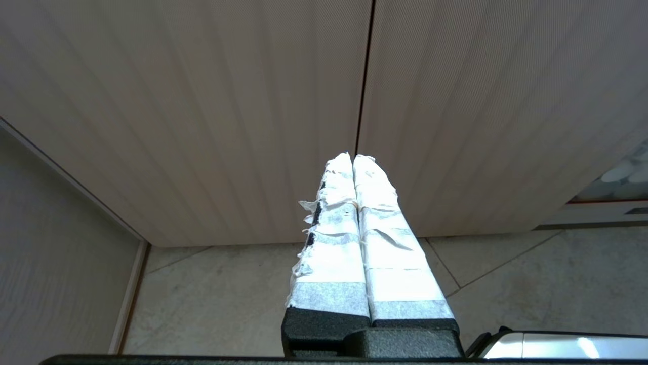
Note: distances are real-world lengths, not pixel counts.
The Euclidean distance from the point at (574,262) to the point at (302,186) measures 0.664 m.
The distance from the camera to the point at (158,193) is 0.519 m.
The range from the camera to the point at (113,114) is 0.370 m.
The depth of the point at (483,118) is 0.403 m.
